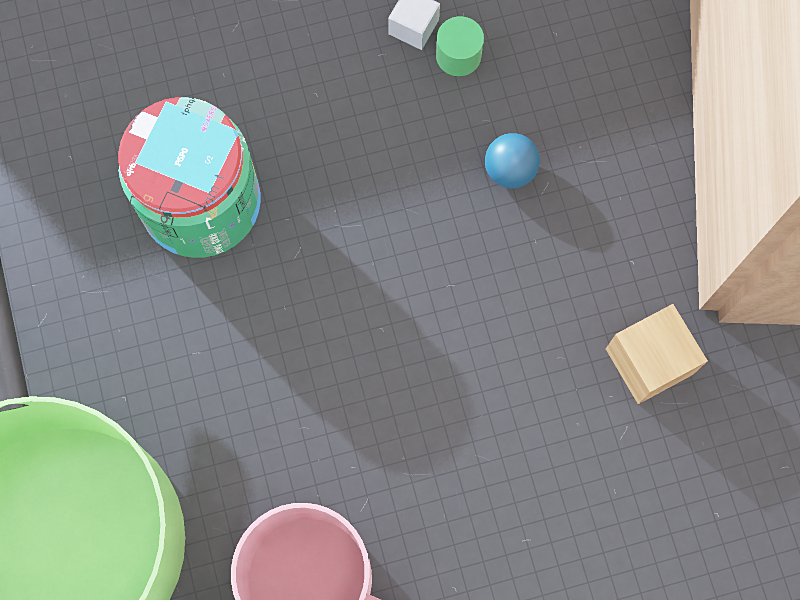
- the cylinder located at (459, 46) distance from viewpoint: 96.5 centimetres
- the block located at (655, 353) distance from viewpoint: 88.9 centimetres
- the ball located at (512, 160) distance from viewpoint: 93.3 centimetres
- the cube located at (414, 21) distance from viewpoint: 97.2 centimetres
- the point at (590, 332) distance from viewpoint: 94.0 centimetres
